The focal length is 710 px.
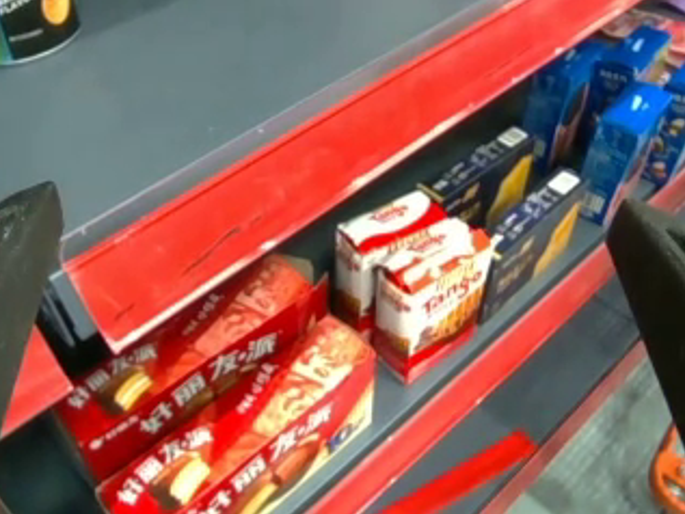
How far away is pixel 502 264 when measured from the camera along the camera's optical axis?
0.682 meters

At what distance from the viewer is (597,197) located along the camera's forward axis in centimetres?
81.6

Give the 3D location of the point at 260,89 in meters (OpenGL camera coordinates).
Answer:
(-0.038, 0.074, -0.316)

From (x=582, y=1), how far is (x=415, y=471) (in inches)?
29.18

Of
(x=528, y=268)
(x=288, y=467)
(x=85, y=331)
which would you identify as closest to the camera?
(x=85, y=331)

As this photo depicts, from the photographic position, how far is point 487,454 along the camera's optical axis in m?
1.061

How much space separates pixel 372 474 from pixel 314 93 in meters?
0.421

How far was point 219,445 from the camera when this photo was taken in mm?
518

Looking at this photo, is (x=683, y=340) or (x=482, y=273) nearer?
(x=683, y=340)

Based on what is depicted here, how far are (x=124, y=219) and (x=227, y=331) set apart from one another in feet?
1.082

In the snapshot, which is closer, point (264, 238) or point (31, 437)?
point (264, 238)

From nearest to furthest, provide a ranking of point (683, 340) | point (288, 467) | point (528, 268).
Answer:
1. point (683, 340)
2. point (288, 467)
3. point (528, 268)

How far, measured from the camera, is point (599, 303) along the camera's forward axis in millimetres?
1253

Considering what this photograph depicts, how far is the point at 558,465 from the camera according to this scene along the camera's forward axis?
1.157 m

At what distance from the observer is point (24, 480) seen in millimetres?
587

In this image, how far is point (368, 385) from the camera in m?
0.607

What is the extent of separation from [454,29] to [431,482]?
0.790 m

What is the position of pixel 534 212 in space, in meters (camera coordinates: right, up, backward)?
(0.180, 0.042, -0.706)

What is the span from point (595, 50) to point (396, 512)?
636 mm

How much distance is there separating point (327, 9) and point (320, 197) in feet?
0.340

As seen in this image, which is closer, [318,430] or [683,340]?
[683,340]

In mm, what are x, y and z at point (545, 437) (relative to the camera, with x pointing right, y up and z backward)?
(294, -267, -1090)

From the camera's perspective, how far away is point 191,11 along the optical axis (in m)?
0.361
